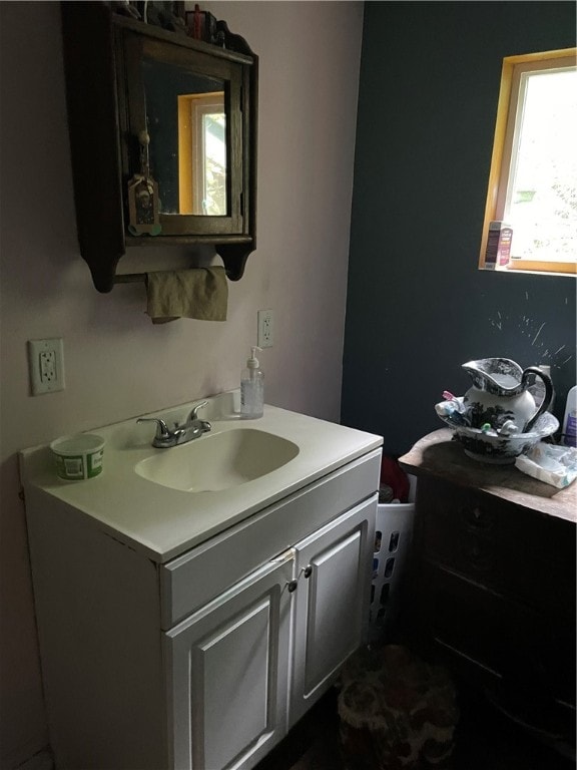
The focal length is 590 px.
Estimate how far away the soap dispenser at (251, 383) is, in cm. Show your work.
Edges: (252, 347), (251, 419)
Actual size ≈ 21.3 cm
Apparent size = sqrt((252 - 251)^2 + (419 - 347)^2) = 72 px
Distance = focal length * actual size / apparent size = 590 * 21.3 / 72 = 174.5 cm
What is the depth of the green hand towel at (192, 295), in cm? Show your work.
Edges: (146, 294), (228, 294)
Actual size ≈ 20.9 cm
Apparent size = 228 - 146 = 82 px
Distance = focal length * actual size / apparent size = 590 * 20.9 / 82 = 150.4 cm
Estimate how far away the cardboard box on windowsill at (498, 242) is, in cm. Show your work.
Edges: (500, 221), (495, 269)
Actual size ≈ 15.2 cm
Apparent size = sqrt((500 - 495)^2 + (269 - 221)^2) = 48 px
Distance = focal length * actual size / apparent size = 590 * 15.2 / 48 = 186.8 cm
